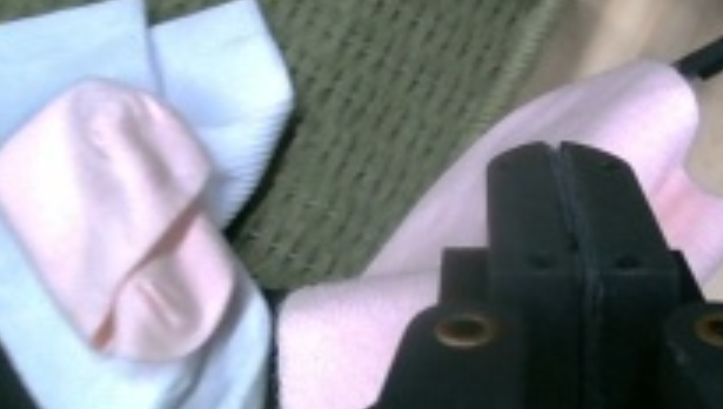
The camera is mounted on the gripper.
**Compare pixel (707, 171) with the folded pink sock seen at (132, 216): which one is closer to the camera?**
The folded pink sock seen at (132, 216) is closer to the camera.

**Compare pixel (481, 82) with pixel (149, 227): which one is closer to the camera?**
Pixel (149, 227) is closer to the camera.

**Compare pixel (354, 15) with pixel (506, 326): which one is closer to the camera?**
Pixel (506, 326) is closer to the camera.

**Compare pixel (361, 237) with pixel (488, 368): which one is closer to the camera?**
Pixel (488, 368) is closer to the camera.

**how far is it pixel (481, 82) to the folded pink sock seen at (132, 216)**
Somewhere around 168 mm.

